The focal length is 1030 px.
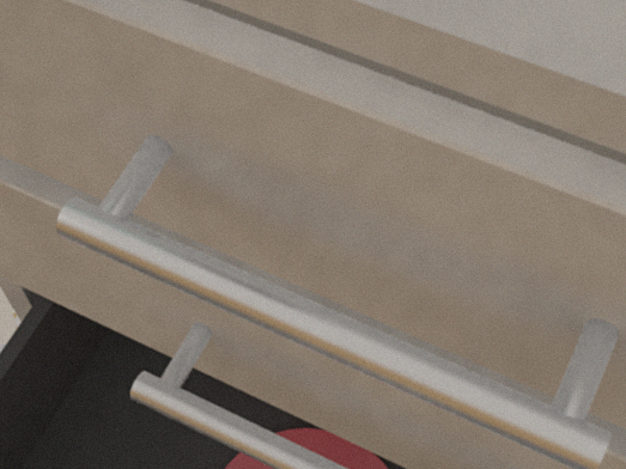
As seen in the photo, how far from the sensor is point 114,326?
424 mm

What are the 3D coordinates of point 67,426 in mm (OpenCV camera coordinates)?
(-127, 100, 527)

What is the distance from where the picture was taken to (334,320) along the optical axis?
24.4 cm

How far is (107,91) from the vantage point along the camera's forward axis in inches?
10.47

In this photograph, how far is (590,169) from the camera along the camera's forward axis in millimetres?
214

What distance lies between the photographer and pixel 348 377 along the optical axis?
13.74 inches

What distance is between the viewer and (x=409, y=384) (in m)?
0.238

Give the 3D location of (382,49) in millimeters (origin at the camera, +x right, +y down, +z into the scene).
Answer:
(15, -39, 222)

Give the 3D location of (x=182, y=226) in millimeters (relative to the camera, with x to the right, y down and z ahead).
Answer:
(-40, -2, 312)

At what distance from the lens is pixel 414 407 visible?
0.343 m

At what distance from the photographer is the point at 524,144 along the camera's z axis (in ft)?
0.712

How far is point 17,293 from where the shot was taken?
0.493m
